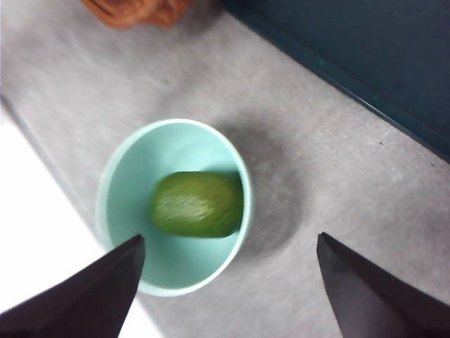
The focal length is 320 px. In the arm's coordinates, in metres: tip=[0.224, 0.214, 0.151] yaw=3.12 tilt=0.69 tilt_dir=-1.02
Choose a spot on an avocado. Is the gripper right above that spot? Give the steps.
Avocado: at (197, 204)
Spot straight below the gripper: (300, 239)
Gap right in the image: about -0.060 m
Gap up in the image: about 0.023 m
Image right, in the arm's axes = (cos(yaw), sin(yaw)) = (cos(3.12), sin(3.12)) = (-1.000, 0.022)
Image up, in the arm's axes = (-sin(yaw), cos(yaw)) = (-0.022, -1.000)
Move = gap right * image right + gap up * image up = -0.060 * (-1.000, 0.022) + 0.023 * (-0.022, -1.000) = (0.059, -0.024) m
New position = tip + move = (0.224, 0.214) + (0.059, -0.024) = (0.283, 0.190) m
Distance to move = sqrt(0.059^2 + (-0.024)^2) = 0.064 m
Lined up (within 0.02 m)? 0.064 >= 0.02, so no
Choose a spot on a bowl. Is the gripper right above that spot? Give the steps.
Bowl: at (141, 170)
Spot straight below the gripper: (300, 239)
Gap right in the image: about -0.117 m
Gap up in the image: about 0.052 m
Image right, in the arm's axes = (cos(yaw), sin(yaw)) = (cos(3.12), sin(3.12)) = (-1.000, 0.022)
Image up, in the arm's axes = (-sin(yaw), cos(yaw)) = (-0.022, -1.000)
Move = gap right * image right + gap up * image up = -0.117 * (-1.000, 0.022) + 0.052 * (-0.022, -1.000) = (0.116, -0.055) m
New position = tip + move = (0.224, 0.214) + (0.116, -0.055) = (0.340, 0.159) m
Distance to move = sqrt(0.116^2 + (-0.055)^2) = 0.128 m
Lined up (within 0.02 m)? 0.128 >= 0.02, so no
